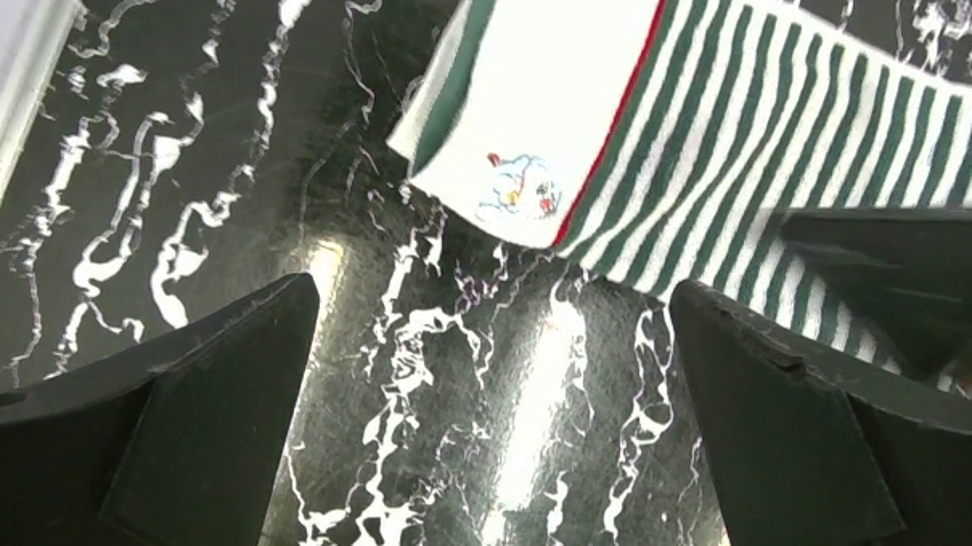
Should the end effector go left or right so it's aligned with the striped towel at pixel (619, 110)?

Right.

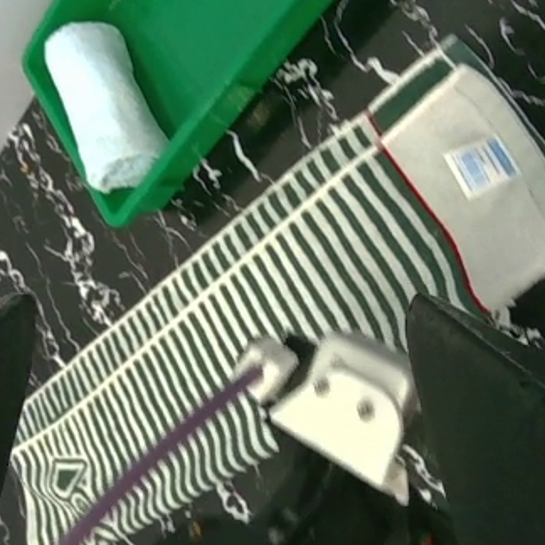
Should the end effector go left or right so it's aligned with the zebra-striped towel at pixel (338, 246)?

Right.

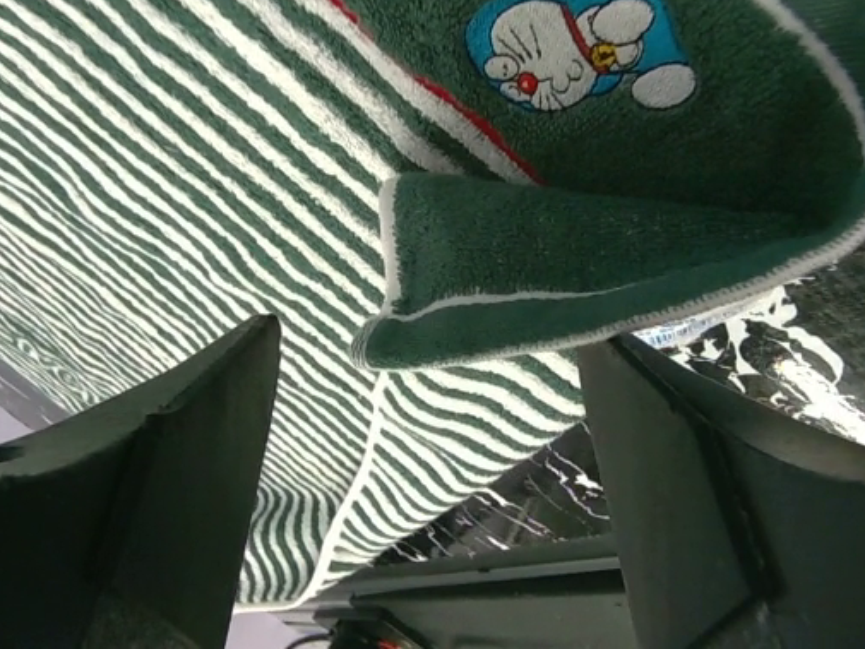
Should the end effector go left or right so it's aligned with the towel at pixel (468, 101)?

Right.

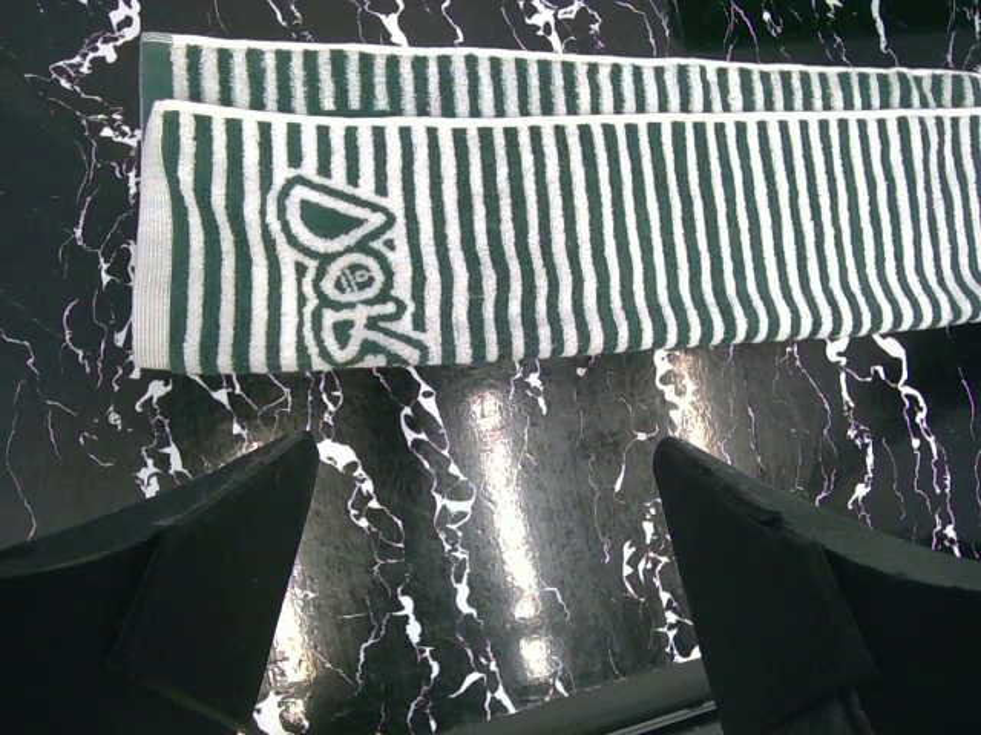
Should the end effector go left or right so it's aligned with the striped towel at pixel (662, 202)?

Right.

